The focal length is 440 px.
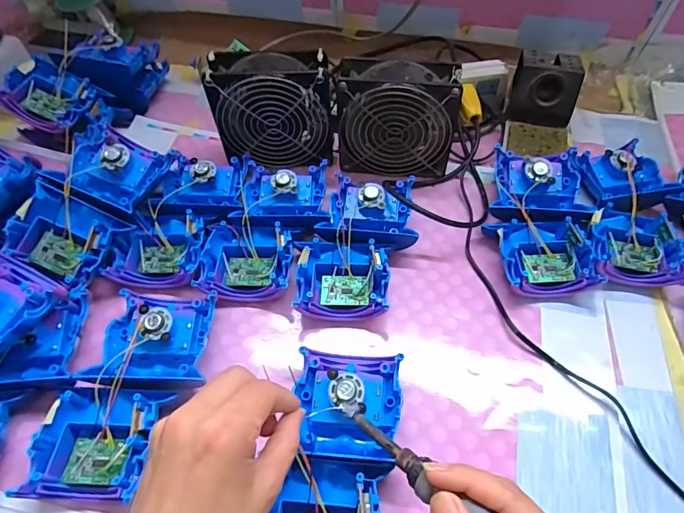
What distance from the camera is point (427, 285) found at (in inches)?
16.50

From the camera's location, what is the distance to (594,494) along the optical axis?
1.029 feet

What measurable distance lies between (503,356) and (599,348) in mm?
85

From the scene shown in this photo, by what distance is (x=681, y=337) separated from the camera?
1.246ft

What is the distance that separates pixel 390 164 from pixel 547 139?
18.5 cm

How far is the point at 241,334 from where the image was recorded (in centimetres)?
39.6

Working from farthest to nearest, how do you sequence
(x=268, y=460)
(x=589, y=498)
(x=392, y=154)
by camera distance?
(x=392, y=154)
(x=589, y=498)
(x=268, y=460)

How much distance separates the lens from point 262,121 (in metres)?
0.462

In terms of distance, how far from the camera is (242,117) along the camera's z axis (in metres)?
0.460

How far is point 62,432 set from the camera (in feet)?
1.071

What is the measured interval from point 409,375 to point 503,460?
94 mm

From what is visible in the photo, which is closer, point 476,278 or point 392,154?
point 476,278

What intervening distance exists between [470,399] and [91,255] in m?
0.344

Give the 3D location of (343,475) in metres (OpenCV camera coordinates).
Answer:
(0.002, 0.156, 0.316)

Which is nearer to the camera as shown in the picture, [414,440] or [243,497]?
[243,497]

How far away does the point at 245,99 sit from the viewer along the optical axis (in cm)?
44.1

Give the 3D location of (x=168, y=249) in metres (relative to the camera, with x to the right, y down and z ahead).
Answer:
(-0.165, -0.006, 0.428)

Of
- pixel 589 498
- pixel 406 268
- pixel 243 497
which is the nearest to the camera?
pixel 243 497

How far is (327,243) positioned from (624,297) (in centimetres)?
28.4

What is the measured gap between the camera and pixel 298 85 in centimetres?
43.3

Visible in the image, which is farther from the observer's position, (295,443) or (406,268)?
(406,268)

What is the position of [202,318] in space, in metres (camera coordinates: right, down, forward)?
(-0.118, 0.053, 0.381)

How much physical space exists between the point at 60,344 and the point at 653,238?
537mm
